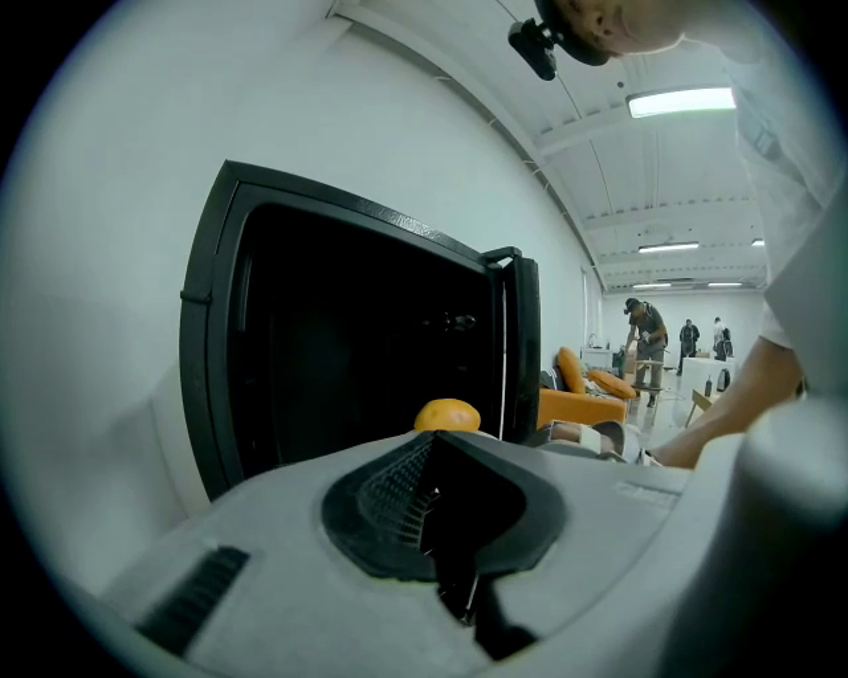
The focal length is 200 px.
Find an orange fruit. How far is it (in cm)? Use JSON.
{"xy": [447, 417], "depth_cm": 24.2}
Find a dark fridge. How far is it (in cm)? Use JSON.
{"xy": [346, 346], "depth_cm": 46.1}
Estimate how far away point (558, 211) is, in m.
2.090
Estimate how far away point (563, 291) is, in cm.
195.6
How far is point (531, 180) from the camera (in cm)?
159.5
